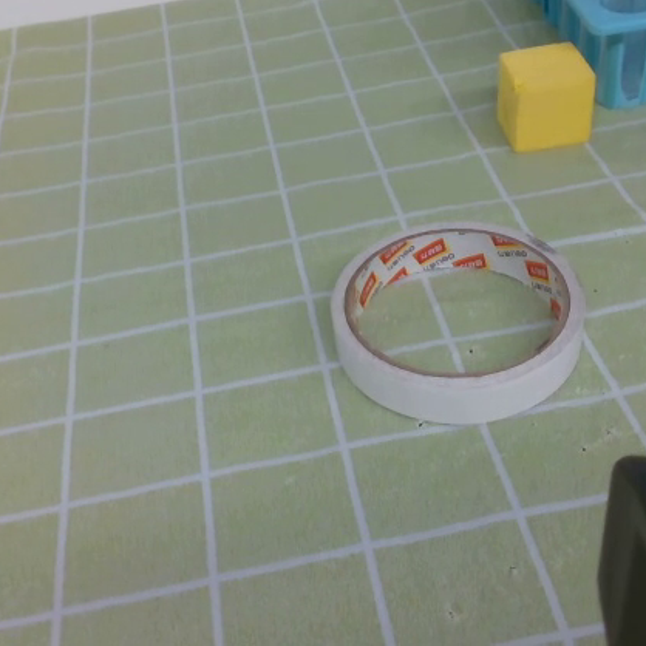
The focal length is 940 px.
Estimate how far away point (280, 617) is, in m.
0.287
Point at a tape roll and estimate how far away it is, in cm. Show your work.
Location: (435, 397)
Edge pixels: (333, 323), (583, 323)
Span in the image = 583 - 333 = 250 px
Real span ≈ 9.2 cm
Distance from the camera = focal length × real span / span in the image = 940 × 9.2 / 250 = 34.6 cm
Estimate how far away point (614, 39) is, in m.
0.457
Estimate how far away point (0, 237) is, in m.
0.463
